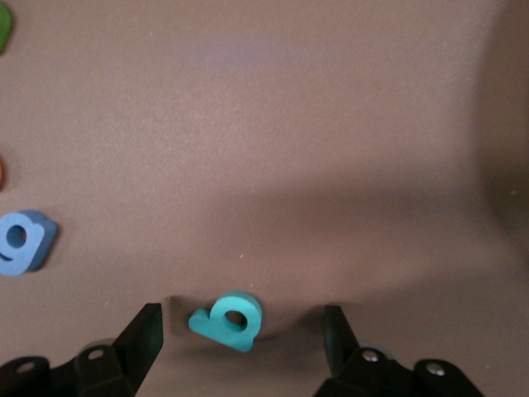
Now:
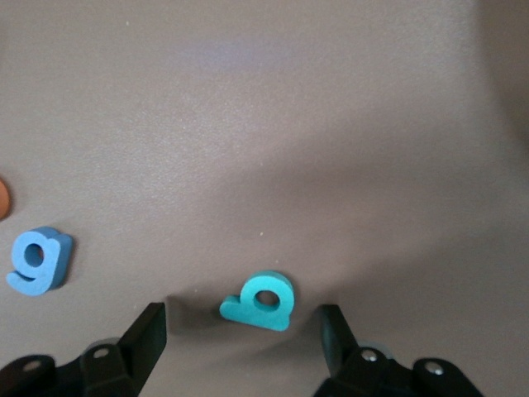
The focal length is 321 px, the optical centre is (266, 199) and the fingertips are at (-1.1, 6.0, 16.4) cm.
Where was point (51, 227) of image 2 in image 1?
[39, 212]
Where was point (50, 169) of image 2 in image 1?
[48, 155]
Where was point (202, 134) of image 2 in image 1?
[202, 151]
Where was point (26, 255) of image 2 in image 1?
[8, 235]
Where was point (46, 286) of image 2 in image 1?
[23, 269]
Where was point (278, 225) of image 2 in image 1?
[259, 250]
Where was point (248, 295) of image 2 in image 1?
[218, 313]
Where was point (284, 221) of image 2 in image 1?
[266, 247]
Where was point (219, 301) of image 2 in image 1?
[189, 313]
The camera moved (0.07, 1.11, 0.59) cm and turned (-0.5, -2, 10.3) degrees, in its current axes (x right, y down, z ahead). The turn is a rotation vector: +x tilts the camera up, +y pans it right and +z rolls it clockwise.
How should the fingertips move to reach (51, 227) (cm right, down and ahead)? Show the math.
Match in image 1: (39, 212)
Lens distortion: small
With the camera's turn undone = (39, 212) rotated by (0.5, 2, -10.3) degrees = (61, 247)
Shift in y = 247 - 227 = 20 px
Pixels from centre = 247 - 199 = 48 px
Depth = (focal length × move down - pixels from centre × move ahead) / shift = (321 × 1.11 - 48 × 0.59) / 20 = (356.31 - 28.32) / 20 = 327.99 / 20 = 16.4 cm
Right of the camera = (x - centre x) × depth / focal length = (51 - 266) × 16.4 / 321 = -11.0 cm
Down from the camera = (y - centre y) × depth / focal length = (227 - 199) × 16.4 / 321 = 1.4 cm
From the fingertips = (right, down, depth) - fingertips = (-11.0, 1.4, 16.4) - (-1.1, 6.0, 16.4) = (-9.9, -4.6, 0.0) cm
Between the fingers? no
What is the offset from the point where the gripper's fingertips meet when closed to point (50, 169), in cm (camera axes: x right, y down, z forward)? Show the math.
Match in image 1: (48, 155)
Lens distortion: small
With the camera's turn undone = (48, 155) rotated by (0.5, 2, -10.3) degrees = (59, 191)
Shift in y = 191 - 169 = 22 px
Pixels from centre = 191 - 199 = -8 px
Depth = (focal length × move down - pixels from centre × move ahead) / shift = (321 × 1.11 - (-8) × 0.59) / 22 = (356.31 - (-4.72)) / 22 = 361.03 / 22 = 16.4 cm
Right of the camera ≈ -11.2 cm
Down from the camera ≈ -1.6 cm
From the fingertips = (right, down, depth) - fingertips = (-11.2, -1.6, 16.4) - (-1.1, 6.0, 16.4) = (-10.1, -7.6, 0.0) cm
Between the fingers? no
